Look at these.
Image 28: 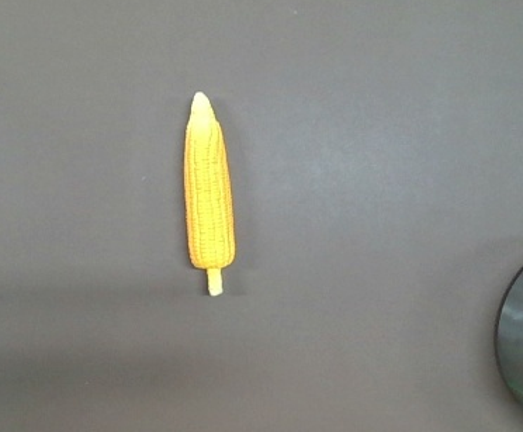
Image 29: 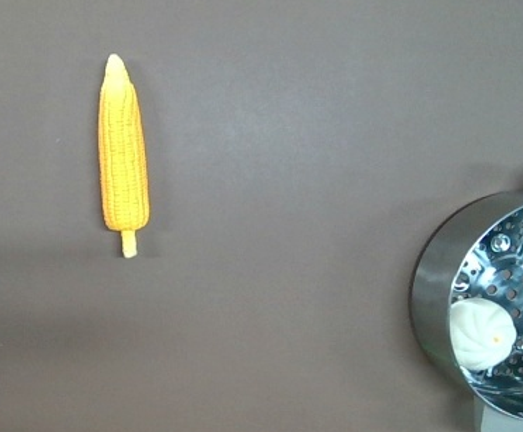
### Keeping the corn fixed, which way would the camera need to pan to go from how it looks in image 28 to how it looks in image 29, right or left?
Right.

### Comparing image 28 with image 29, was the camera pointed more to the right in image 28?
No.

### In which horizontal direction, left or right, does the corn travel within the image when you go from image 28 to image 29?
Left.

